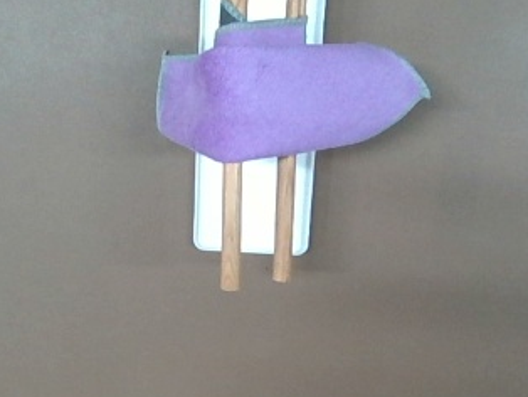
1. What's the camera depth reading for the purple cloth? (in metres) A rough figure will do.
0.44
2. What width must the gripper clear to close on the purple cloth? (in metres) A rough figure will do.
0.09
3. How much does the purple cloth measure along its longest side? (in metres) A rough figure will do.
0.21
